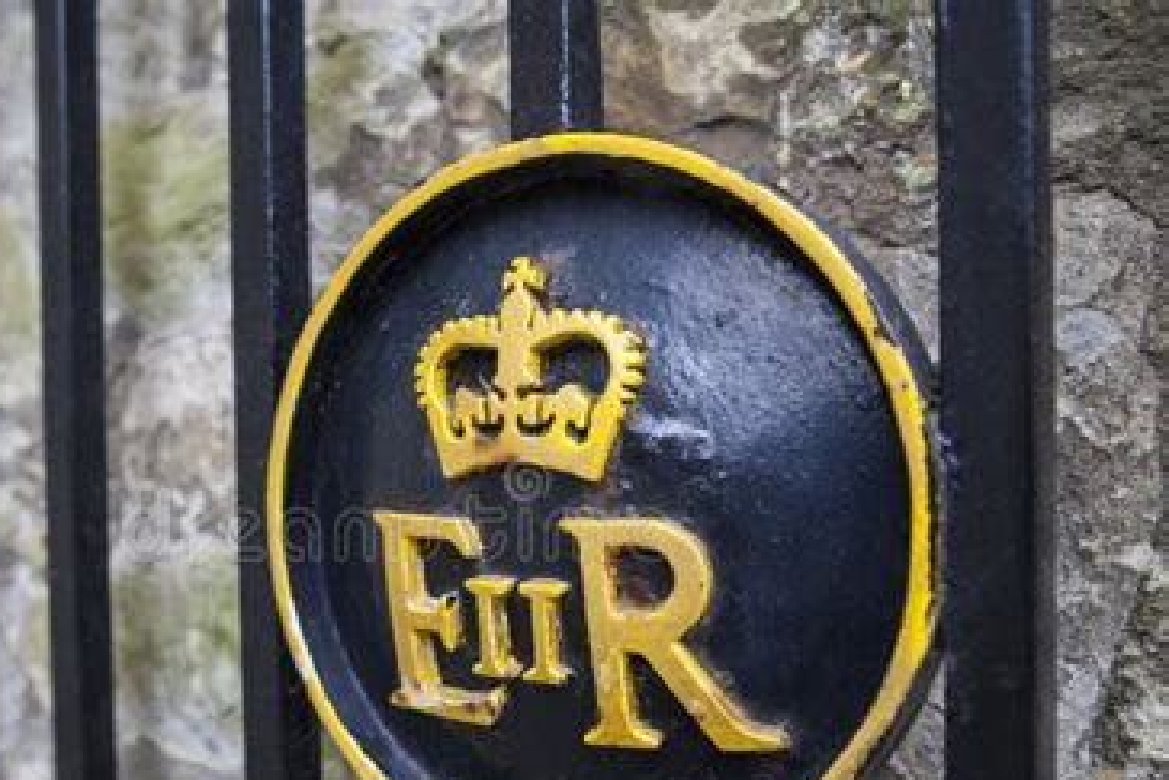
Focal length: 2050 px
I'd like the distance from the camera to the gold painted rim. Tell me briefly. I'd estimate 758 millimetres.
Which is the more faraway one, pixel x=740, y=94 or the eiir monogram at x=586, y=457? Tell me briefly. Looks like pixel x=740, y=94.
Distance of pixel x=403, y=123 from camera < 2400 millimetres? yes
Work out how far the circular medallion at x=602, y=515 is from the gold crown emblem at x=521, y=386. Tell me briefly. Estimated: 61 millimetres.
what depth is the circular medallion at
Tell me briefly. 820 millimetres.
